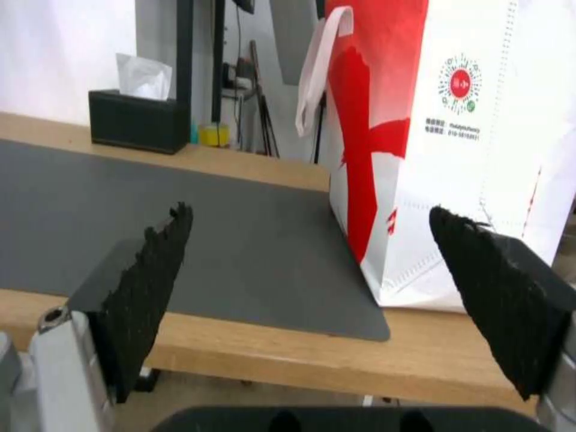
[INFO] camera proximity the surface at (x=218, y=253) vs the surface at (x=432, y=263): the surface at (x=432, y=263)
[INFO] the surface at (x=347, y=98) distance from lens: 38.3 centimeters
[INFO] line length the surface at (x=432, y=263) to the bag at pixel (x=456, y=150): 10.3 centimeters
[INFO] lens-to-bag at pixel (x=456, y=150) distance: 32.0 centimeters
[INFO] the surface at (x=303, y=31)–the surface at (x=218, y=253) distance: 160.7 centimeters
